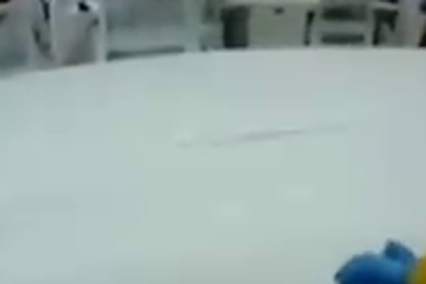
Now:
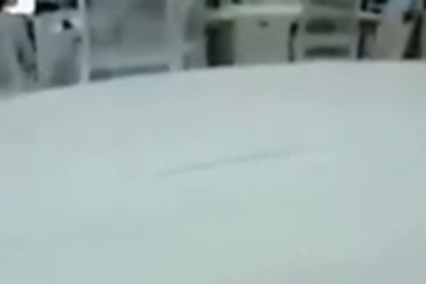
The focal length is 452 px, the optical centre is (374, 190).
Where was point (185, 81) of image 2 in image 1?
[200, 62]
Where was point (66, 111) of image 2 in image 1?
[80, 90]
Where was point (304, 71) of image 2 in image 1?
[318, 54]
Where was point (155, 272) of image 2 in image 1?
[168, 240]
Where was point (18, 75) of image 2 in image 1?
[33, 54]
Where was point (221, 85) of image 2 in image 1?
[236, 67]
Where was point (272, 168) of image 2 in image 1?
[287, 145]
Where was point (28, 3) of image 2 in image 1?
out of view
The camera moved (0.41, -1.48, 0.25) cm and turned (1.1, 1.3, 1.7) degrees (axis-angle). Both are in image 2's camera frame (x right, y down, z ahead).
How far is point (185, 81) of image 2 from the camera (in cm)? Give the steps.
Match in image 1: (200, 62)
Lens distortion: too large to triangulate
Depth ≈ 97.2 cm
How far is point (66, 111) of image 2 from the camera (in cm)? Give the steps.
Match in image 1: (80, 90)
Lens distortion: too large to triangulate
Depth ≈ 74.1 cm
